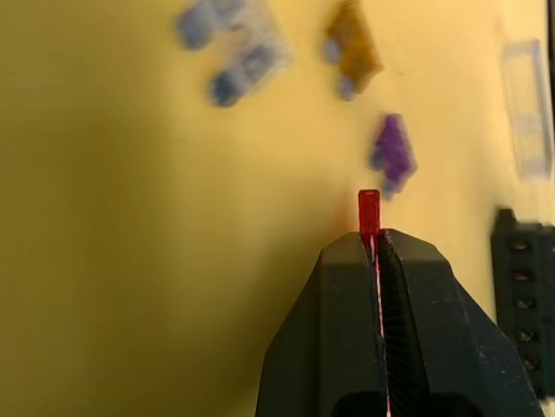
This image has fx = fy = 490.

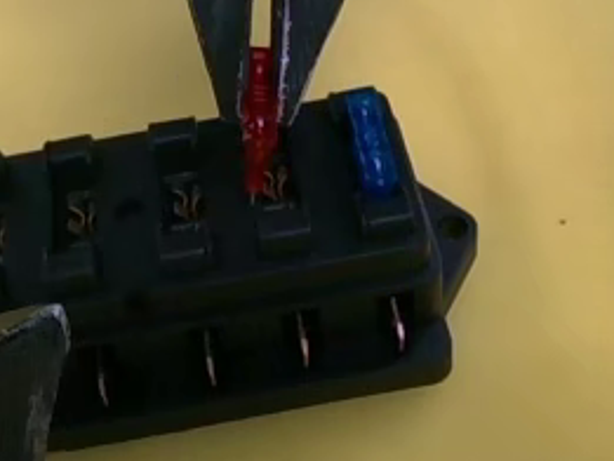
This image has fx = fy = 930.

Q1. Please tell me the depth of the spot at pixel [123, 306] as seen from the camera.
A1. about 136 mm

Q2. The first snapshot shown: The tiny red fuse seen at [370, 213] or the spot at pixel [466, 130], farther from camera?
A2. the spot at pixel [466, 130]

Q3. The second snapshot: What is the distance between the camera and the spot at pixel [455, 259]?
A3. about 158 mm

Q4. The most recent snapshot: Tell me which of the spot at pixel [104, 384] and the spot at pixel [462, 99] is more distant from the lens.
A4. the spot at pixel [462, 99]

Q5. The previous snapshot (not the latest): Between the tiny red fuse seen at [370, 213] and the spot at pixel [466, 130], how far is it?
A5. about 137 mm

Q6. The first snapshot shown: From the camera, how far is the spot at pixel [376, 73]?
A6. about 124 mm

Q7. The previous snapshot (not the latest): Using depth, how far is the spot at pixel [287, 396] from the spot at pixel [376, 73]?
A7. about 90 mm

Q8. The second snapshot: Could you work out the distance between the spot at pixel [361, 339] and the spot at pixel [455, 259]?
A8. about 23 mm

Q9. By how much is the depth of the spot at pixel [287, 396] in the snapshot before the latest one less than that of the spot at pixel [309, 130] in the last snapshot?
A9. 90 mm

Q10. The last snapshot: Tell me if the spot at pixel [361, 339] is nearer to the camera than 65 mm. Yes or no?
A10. no

